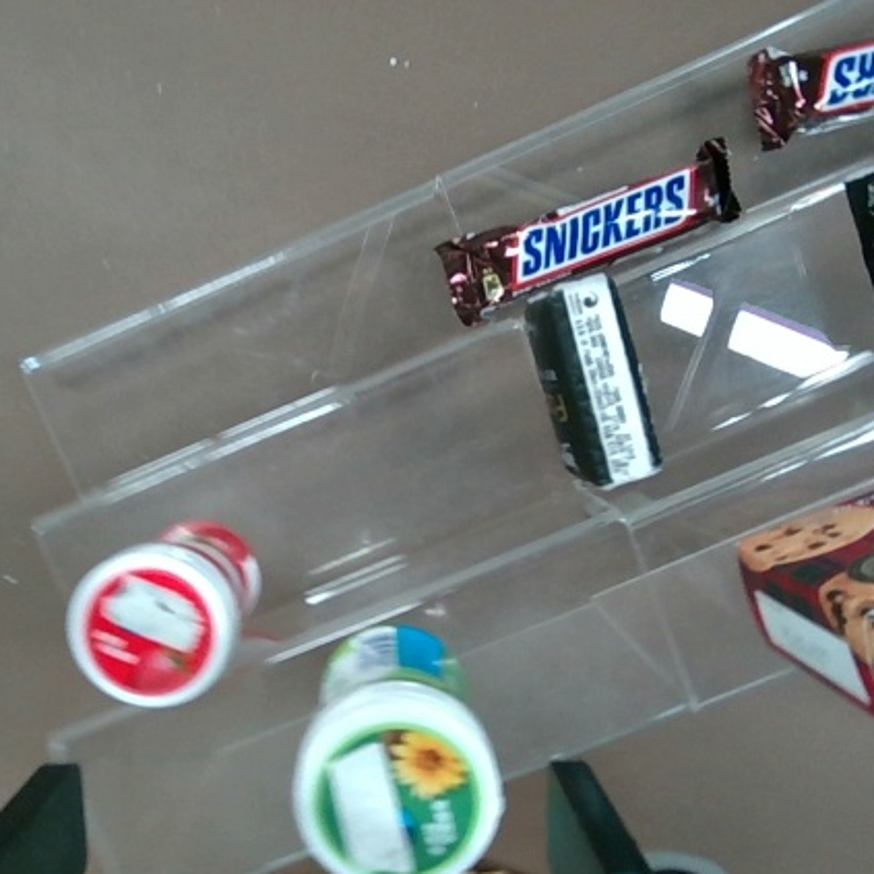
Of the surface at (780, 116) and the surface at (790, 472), the surface at (780, 116) is lower.
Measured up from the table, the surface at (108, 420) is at 0.0 cm.
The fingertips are 28.3 cm off the table.
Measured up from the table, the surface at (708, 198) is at 5.0 cm.
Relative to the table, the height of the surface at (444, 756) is 23.3 cm.
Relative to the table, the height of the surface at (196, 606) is 17.1 cm.
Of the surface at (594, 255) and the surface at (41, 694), the surface at (594, 255) is higher.
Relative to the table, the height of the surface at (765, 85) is 3.9 cm.
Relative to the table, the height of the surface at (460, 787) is 23.3 cm.
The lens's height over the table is 43.1 cm.
